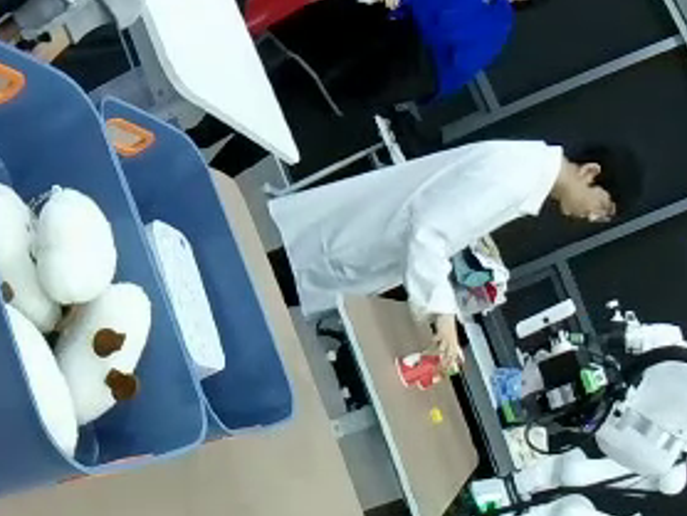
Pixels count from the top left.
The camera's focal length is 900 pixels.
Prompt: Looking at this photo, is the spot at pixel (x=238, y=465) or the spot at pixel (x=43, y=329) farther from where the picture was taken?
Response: The spot at pixel (x=238, y=465)

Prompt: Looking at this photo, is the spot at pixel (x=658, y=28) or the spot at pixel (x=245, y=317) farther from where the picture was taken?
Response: The spot at pixel (x=658, y=28)

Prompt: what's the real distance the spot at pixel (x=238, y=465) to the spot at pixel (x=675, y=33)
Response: 14.4 ft

